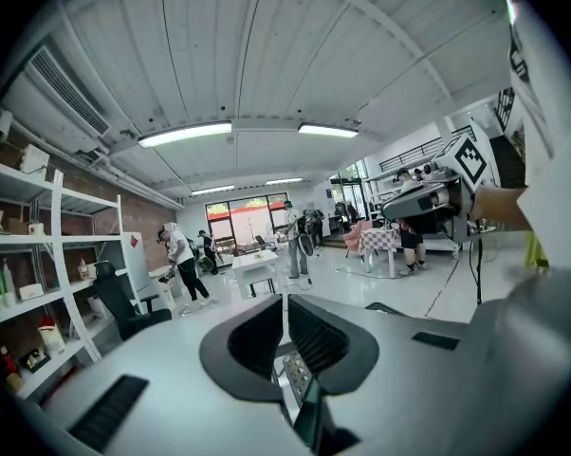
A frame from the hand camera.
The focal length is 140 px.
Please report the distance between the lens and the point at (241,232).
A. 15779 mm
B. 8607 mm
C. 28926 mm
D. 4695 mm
D
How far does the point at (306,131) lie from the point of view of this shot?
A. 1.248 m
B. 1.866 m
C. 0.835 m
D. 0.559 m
B
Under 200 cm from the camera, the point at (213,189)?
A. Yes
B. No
B
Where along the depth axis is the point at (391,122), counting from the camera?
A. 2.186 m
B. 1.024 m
A
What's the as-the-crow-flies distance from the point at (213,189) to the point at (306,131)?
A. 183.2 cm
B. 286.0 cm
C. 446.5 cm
B
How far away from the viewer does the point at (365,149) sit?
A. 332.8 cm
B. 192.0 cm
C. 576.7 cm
A
